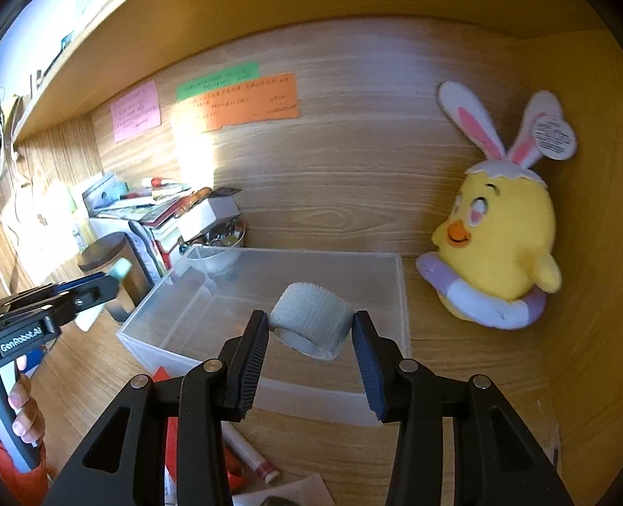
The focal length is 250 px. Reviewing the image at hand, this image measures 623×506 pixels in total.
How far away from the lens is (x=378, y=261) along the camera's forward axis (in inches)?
10.22

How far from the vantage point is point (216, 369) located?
0.230 feet

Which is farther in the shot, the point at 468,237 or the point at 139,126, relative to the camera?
the point at 139,126

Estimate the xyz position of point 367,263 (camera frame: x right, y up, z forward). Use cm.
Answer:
(6.0, -1.1, 26.3)

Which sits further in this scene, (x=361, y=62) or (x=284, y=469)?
(x=361, y=62)

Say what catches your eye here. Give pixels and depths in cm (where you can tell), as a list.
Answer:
- white bandage roll [311,320]: 10.9 cm
- clear box [398,271]

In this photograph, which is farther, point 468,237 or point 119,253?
point 119,253

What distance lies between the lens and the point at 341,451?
0.158 m

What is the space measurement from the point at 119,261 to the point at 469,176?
13.57 inches

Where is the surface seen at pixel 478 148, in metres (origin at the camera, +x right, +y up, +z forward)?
(0.217, 0.137, 0.254)

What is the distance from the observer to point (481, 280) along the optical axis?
192 millimetres

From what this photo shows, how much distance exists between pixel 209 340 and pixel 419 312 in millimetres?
252

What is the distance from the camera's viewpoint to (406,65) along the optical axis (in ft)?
0.740

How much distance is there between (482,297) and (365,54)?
295 millimetres

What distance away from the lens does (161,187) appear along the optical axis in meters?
0.359

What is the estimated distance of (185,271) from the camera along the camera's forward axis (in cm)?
28.5

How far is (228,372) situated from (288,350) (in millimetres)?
192

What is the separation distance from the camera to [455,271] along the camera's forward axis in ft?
0.708
